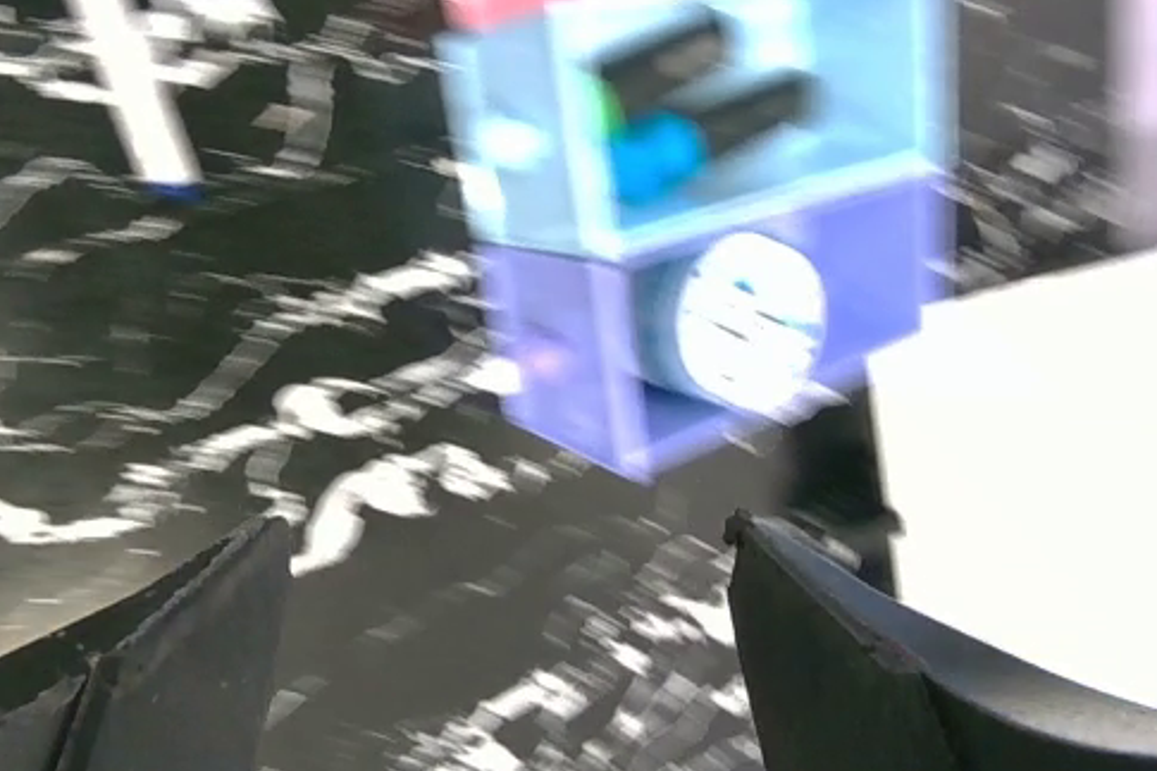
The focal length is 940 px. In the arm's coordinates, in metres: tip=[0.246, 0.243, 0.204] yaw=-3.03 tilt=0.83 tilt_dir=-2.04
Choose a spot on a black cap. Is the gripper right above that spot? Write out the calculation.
Black cap: at (666, 60)
Spot straight below the gripper: (210, 373)
Error right in the picture ≈ 0.175 m
Error up in the picture ≈ 0.109 m
Picture right, in the arm's axes = (cos(yaw), sin(yaw)) = (cos(-3.03), sin(-3.03)) = (-0.994, -0.111)
Picture up, in the arm's axes = (-sin(yaw), cos(yaw)) = (0.111, -0.994)
Move = error right × picture right + error up × picture up = 0.175 × (-0.994, -0.111) + 0.109 × (0.111, -0.994) = (-0.162, -0.128) m
Target = tip + move = (0.246, 0.243) + (-0.162, -0.128) = (0.084, 0.115) m
Distance to move = √((-0.162)² + (-0.128)²) = 0.206 m
Lined up (within 0.02 m)? 0.206 ≥ 0.02, so no
